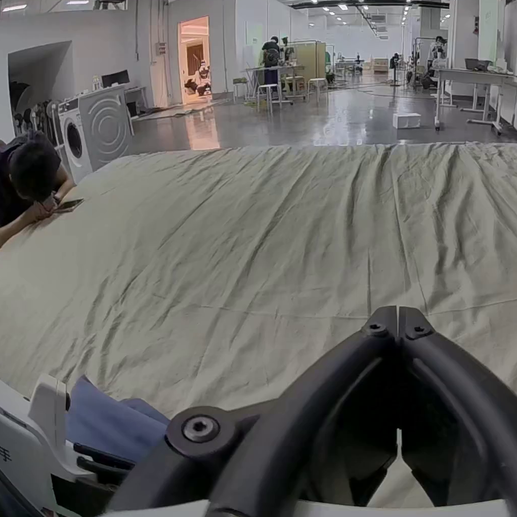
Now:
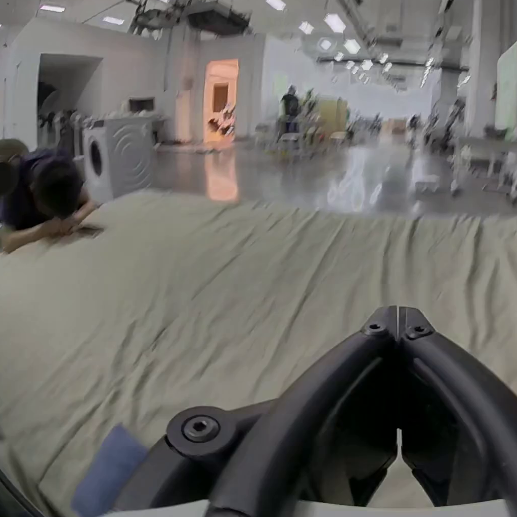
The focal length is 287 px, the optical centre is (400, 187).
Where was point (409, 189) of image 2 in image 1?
[393, 127]
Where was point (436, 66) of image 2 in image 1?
[416, 3]
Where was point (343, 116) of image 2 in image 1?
[322, 59]
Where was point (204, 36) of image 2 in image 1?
out of view
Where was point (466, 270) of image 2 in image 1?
[438, 193]
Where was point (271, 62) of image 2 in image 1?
[243, 14]
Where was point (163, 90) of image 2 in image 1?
[136, 60]
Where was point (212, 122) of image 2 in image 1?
[189, 84]
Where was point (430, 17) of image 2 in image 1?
out of view
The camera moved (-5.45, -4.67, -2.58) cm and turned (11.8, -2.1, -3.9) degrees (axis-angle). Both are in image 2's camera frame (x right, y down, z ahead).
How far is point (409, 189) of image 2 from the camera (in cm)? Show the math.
In image 1: (393, 127)
Lens distortion: small
Corrected for the turn = (393, 127) rotated by (-11.8, 2.1, 3.9) degrees = (406, 187)
Parallax in x = 406 - 409 = -3 px, too small to triangulate
Depth ~ 347.6 cm
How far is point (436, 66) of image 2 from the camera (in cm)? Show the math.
In image 1: (416, 3)
Lens distortion: too large to triangulate
Depth ~ 696.7 cm
